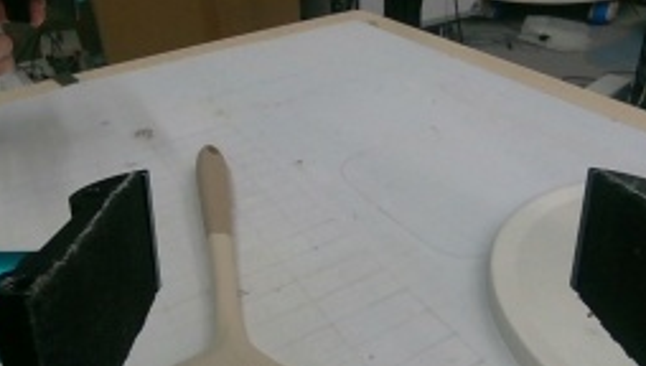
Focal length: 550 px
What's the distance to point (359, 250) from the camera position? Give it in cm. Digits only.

32.1

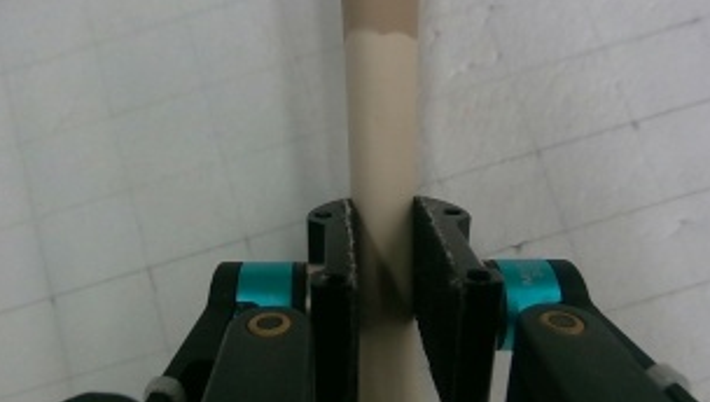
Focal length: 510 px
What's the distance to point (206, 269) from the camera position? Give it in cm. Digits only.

10.7

